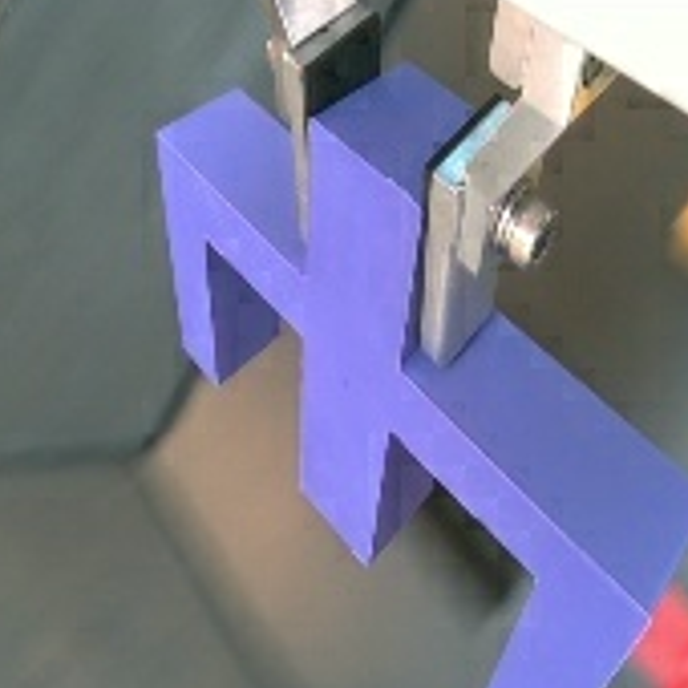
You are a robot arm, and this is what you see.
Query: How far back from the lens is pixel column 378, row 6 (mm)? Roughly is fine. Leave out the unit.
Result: 466
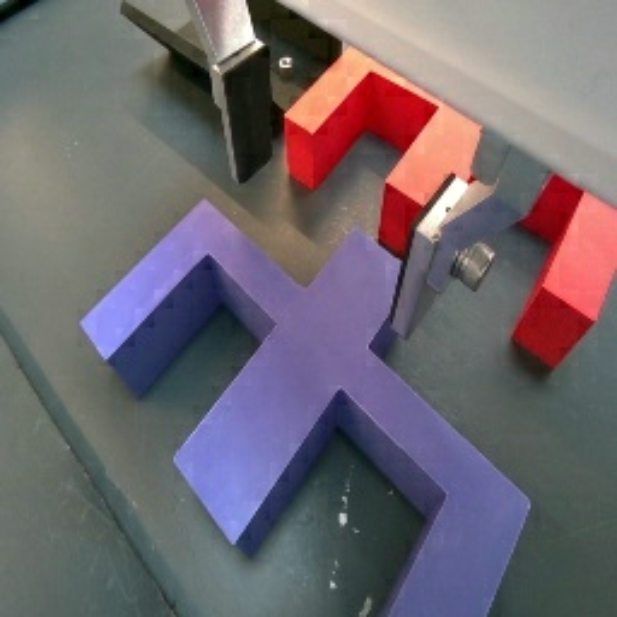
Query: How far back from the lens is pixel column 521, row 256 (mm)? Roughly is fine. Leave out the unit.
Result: 190
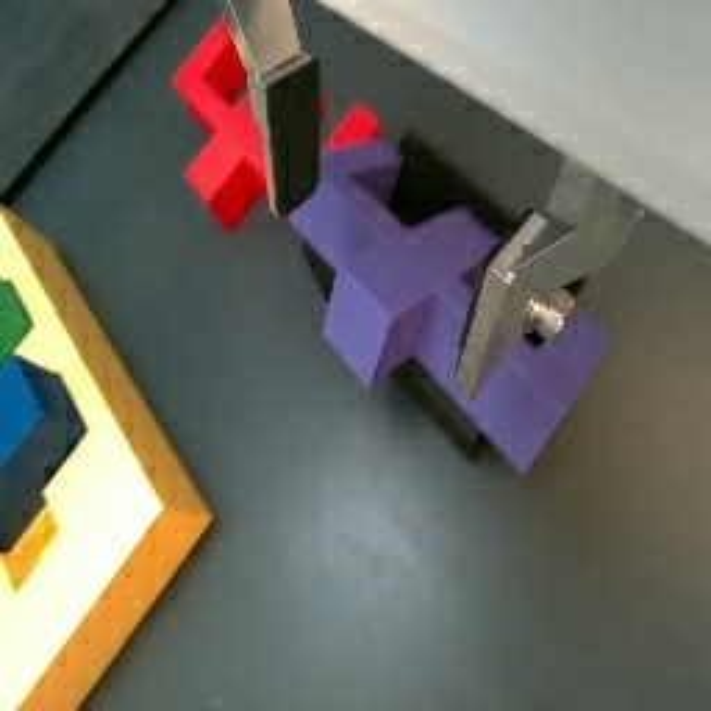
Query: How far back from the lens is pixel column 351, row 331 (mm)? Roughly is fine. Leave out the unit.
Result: 186
